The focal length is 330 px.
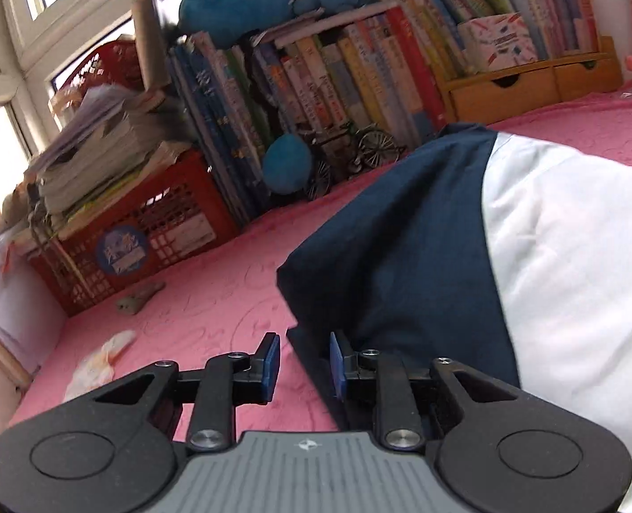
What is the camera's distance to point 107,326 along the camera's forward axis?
0.370m

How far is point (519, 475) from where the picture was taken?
1.66 inches

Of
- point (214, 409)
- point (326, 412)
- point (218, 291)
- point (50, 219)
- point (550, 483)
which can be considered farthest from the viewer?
point (50, 219)

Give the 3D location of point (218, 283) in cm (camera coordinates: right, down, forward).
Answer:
(-10.3, 2.8, 34.4)

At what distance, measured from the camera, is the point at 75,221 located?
1.097 ft

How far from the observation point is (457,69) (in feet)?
1.531

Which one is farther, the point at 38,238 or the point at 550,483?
the point at 38,238

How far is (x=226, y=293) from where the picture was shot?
1.036ft

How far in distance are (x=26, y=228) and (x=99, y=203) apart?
211 mm

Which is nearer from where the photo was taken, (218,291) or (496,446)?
(496,446)

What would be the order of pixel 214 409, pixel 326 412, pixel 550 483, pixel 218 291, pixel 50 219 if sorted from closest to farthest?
1. pixel 550 483
2. pixel 214 409
3. pixel 326 412
4. pixel 218 291
5. pixel 50 219

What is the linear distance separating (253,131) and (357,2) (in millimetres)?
273

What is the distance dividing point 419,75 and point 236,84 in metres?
0.267

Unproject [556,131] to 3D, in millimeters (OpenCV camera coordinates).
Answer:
(331, -172, 344)

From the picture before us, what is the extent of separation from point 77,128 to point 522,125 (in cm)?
62.9

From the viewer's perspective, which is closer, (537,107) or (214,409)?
(214,409)

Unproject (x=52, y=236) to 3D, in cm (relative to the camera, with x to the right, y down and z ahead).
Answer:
(-38.7, -3.1, 37.6)

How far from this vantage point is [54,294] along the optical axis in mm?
445

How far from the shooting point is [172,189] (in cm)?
41.7

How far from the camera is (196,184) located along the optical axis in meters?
0.418

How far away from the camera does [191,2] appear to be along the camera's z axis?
334mm

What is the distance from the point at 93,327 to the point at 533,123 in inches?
27.93

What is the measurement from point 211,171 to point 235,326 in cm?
24.9
